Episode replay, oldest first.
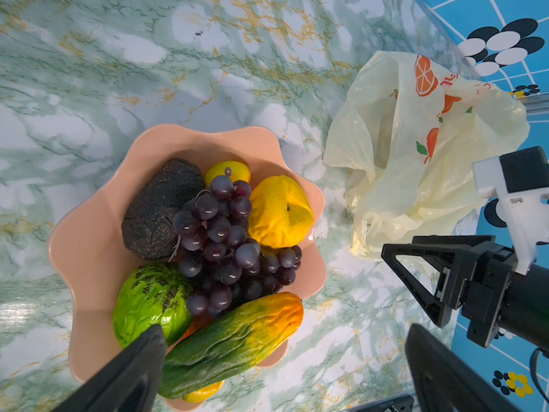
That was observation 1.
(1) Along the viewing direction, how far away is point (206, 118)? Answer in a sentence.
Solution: Looking through the camera, point (206, 118) is about 27.5 cm away.
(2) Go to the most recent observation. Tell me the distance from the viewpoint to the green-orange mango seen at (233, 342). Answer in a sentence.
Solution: Looking through the camera, the green-orange mango seen at (233, 342) is about 20.0 cm away.
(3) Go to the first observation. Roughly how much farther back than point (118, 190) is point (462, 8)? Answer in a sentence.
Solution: The offset in depth of point (462, 8) relative to point (118, 190) is 25.0 cm.
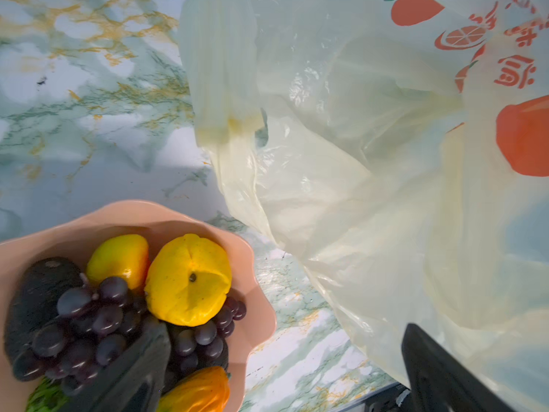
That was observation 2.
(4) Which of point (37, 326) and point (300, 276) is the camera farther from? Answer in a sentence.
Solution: Depth comparison of point (37, 326) and point (300, 276): the farther is point (300, 276).
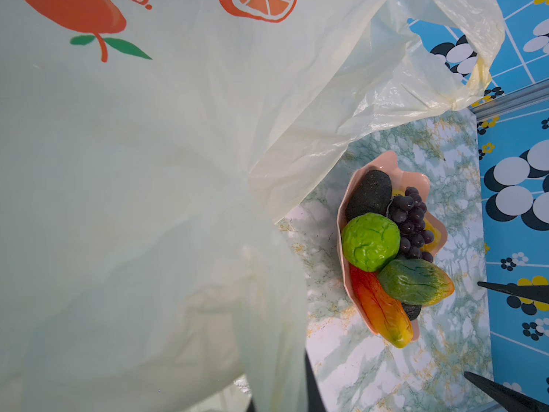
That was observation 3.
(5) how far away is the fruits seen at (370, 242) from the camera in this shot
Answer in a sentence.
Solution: From the lens, the fruits seen at (370, 242) are about 28.4 cm away.
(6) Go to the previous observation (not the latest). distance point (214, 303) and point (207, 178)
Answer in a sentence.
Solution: From point (214, 303) to point (207, 178) it is 12.5 cm.
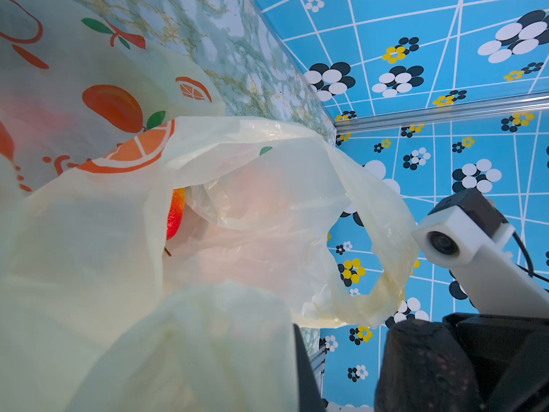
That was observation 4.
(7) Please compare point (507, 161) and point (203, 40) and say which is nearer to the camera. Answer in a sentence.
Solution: Of point (507, 161) and point (203, 40), the camera is closer to point (203, 40).
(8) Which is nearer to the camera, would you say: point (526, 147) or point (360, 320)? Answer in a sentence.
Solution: Of point (526, 147) and point (360, 320), nearest the camera position is point (360, 320).
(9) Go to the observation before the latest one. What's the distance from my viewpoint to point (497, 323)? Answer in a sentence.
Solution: Point (497, 323) is at a depth of 63.5 cm.
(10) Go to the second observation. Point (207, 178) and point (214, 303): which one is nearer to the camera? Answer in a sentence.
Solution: Between point (214, 303) and point (207, 178), the nearer to the camera turns out to be point (214, 303).
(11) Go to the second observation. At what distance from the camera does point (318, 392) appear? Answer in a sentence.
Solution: The z-distance from the camera to point (318, 392) is 41.7 cm.
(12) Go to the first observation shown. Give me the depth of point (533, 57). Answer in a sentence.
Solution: Point (533, 57) lies at roughly 51.1 cm from the camera.
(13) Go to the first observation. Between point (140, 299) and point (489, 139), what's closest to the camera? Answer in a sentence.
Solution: Between point (140, 299) and point (489, 139), the one that comes first in depth is point (140, 299).
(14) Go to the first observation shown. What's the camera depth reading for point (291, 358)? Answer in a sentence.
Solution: The camera sees point (291, 358) at a depth of 38.5 cm.
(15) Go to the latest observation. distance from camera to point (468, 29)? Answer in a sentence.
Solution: Looking through the camera, point (468, 29) is about 48.2 cm away.
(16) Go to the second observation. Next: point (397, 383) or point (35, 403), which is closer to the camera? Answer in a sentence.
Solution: Between point (397, 383) and point (35, 403), the lens is nearest to point (35, 403).
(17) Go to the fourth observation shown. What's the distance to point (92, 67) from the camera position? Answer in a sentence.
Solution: The distance between the lens and point (92, 67) is 20.3 cm.
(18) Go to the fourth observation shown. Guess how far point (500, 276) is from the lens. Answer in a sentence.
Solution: The range from the camera to point (500, 276) is 15.8 cm.
